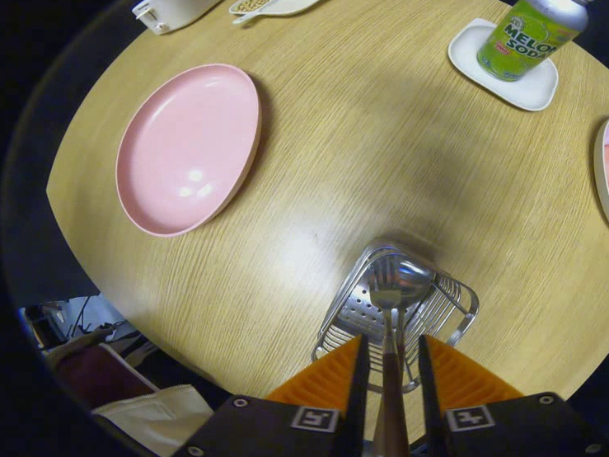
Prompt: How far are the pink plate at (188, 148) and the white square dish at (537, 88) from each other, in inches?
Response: My estimate is 16.0 inches.

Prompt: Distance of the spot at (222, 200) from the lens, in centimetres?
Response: 23.7 centimetres, roughly.

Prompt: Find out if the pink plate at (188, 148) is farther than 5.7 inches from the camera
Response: yes

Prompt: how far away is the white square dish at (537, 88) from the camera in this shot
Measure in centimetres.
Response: About 18.0 centimetres.

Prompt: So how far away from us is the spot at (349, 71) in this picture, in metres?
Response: Close to 0.239 metres.

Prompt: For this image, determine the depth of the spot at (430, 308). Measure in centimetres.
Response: Its depth is about 22.3 centimetres.

